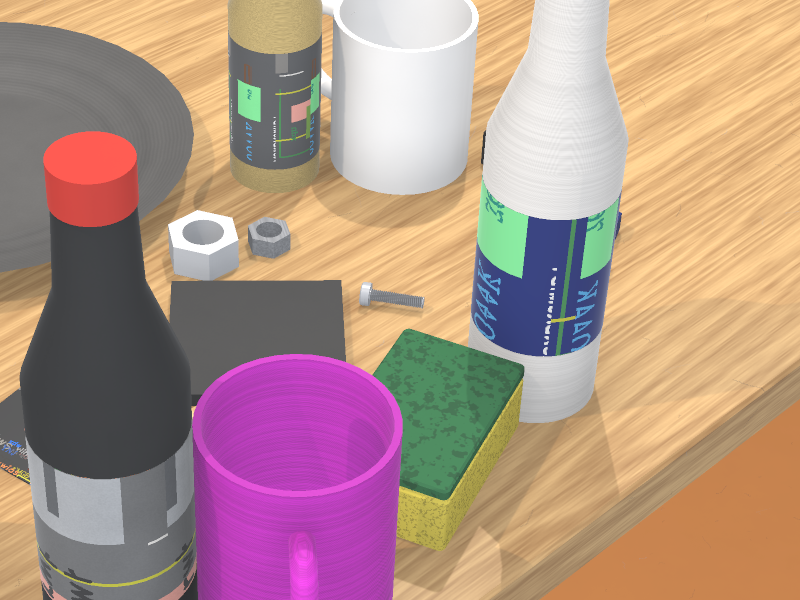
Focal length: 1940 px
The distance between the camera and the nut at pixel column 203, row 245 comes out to 95 centimetres.
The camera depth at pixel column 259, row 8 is 95 centimetres.
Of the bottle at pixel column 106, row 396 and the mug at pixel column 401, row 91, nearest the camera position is the bottle.
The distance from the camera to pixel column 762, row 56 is 114 centimetres.
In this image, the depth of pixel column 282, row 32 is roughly 95 centimetres.
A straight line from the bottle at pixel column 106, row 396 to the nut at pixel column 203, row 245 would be 29 centimetres long.
